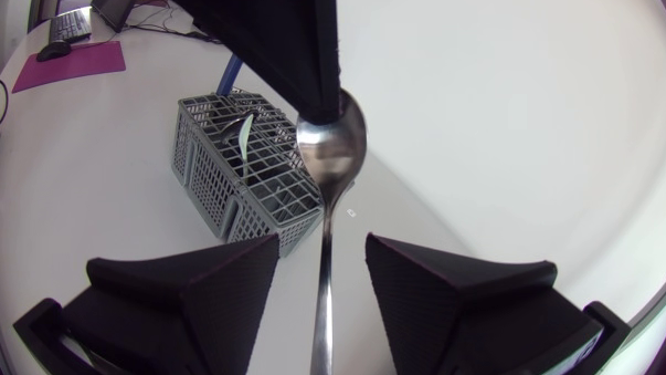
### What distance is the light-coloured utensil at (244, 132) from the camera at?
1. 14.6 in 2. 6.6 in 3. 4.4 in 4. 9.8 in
4

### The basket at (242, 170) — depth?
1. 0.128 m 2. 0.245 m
2

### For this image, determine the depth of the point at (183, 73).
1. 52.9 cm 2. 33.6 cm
1

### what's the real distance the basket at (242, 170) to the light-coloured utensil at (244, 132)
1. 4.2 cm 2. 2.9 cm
1

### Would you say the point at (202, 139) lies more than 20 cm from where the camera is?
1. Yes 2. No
1

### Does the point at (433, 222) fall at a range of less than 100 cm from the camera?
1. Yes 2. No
1

